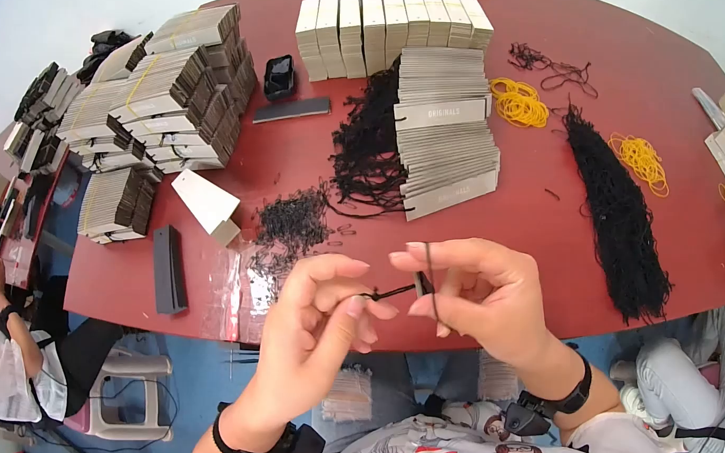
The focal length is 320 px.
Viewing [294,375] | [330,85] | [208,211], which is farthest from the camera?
[330,85]

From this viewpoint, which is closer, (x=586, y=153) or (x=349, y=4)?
(x=586, y=153)

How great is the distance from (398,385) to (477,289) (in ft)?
1.230

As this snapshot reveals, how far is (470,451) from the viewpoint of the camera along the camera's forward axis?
239 mm

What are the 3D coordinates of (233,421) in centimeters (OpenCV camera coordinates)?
(-11.1, 16.1, 22.0)

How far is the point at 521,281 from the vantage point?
0.188m

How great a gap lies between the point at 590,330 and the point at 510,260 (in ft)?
0.805

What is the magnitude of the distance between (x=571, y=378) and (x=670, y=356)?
626mm

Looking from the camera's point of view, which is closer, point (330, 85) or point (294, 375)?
point (294, 375)

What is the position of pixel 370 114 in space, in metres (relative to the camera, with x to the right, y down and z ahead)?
(0.011, -0.170, 0.469)

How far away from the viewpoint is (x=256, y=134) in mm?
487

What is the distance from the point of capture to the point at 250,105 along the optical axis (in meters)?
0.523

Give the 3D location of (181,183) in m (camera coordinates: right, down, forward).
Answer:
(-0.258, -0.063, 0.409)

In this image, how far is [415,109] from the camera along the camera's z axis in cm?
40.6

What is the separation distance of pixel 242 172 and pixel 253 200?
0.183 feet

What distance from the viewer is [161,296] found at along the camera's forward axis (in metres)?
0.370

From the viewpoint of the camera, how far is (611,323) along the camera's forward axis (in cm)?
30.9

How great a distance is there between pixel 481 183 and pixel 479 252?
227 mm

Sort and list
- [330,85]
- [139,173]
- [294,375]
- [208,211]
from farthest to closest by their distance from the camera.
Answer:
1. [330,85]
2. [139,173]
3. [208,211]
4. [294,375]

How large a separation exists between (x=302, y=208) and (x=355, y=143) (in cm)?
12.0

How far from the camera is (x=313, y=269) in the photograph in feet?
0.657

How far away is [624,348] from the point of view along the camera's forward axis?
0.939m

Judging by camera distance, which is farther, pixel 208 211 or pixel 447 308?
pixel 208 211
